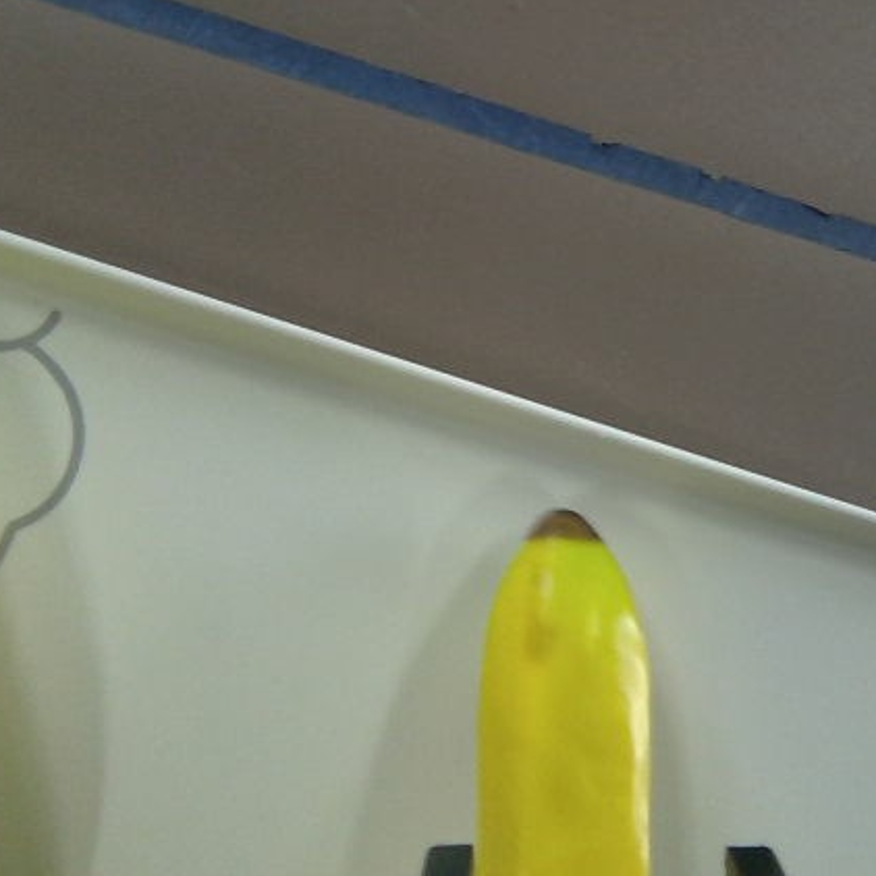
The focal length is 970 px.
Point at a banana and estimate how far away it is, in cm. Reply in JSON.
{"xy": [565, 677], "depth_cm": 19.1}
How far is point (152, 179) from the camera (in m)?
0.221
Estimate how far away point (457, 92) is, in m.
0.240
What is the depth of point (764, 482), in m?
0.237
